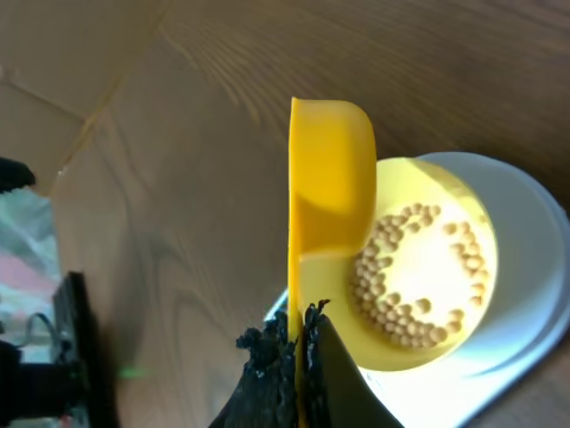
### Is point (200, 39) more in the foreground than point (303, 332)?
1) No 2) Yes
1

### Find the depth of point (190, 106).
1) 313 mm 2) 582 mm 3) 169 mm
2

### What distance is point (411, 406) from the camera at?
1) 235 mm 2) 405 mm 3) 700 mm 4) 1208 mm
1

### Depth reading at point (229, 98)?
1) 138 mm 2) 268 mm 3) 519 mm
3

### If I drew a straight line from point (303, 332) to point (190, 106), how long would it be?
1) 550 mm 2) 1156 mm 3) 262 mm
1

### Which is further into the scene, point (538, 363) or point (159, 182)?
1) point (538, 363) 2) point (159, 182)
2

